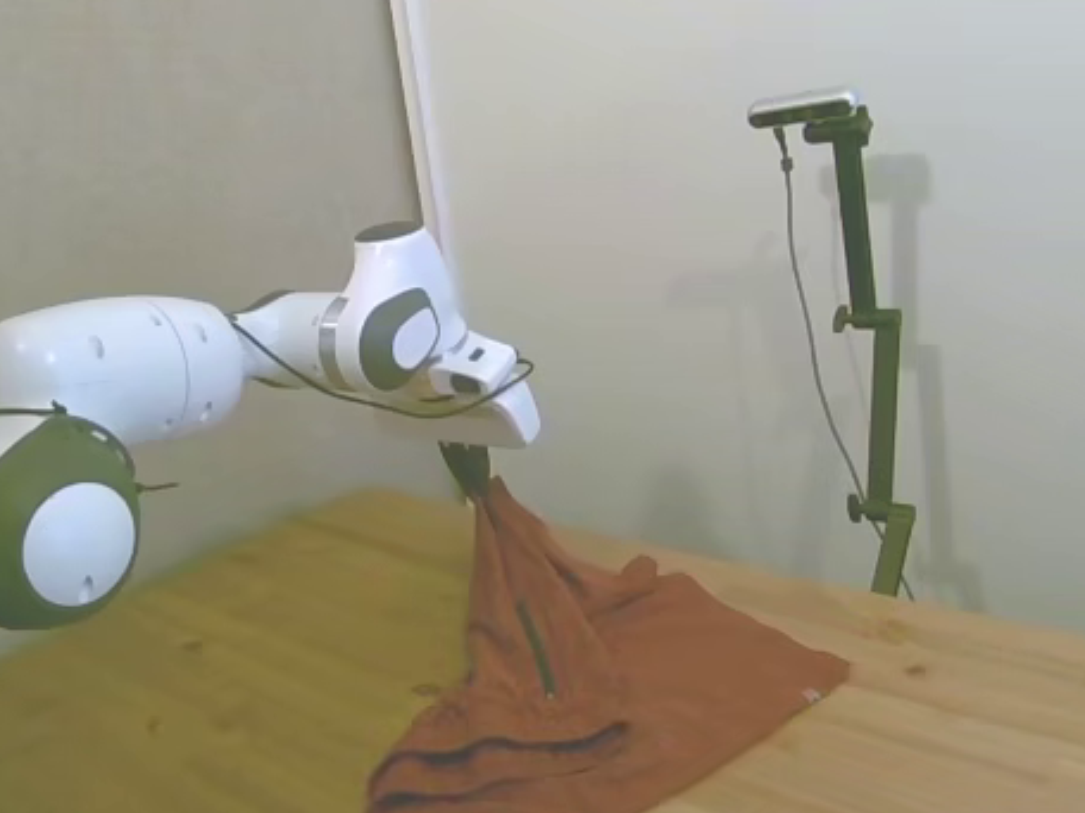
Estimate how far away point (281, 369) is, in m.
0.897
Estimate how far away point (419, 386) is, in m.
0.968
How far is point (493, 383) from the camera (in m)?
0.943
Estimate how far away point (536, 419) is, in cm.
99.2
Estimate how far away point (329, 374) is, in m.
0.873
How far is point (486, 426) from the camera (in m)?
0.994
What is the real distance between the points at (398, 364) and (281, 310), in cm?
13.2
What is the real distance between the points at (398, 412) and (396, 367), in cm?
19.6
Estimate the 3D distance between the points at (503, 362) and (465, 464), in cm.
15.7
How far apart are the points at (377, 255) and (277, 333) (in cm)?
12.0
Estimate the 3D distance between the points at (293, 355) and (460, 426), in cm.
21.2
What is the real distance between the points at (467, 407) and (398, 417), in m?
0.100
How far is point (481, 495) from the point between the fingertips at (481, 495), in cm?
1.8
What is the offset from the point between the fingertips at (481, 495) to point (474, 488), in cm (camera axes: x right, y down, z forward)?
-0.8, -1.0, -1.9
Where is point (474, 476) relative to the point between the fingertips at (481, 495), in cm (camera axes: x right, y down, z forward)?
-0.7, -2.5, -3.2
